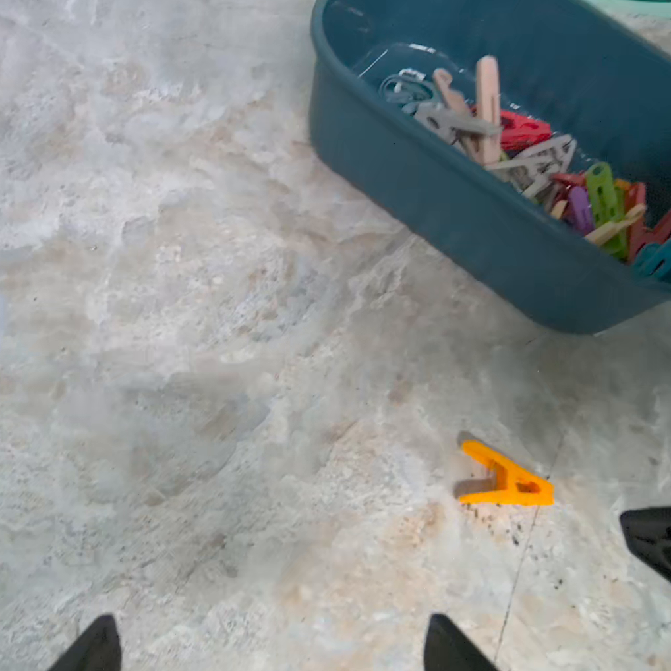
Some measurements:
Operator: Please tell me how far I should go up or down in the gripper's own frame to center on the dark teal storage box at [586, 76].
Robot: Up: 11.9 centimeters
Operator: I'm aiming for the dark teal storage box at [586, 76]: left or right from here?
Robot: Right
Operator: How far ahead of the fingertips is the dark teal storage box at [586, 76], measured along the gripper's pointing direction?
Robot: Roughly 27.3 centimeters
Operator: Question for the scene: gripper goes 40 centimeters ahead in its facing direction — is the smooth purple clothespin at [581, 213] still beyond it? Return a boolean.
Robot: False
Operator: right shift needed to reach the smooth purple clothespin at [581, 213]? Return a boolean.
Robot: True
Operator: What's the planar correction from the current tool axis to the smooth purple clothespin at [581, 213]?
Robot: Right: 18.3 centimeters, up: 4.8 centimeters
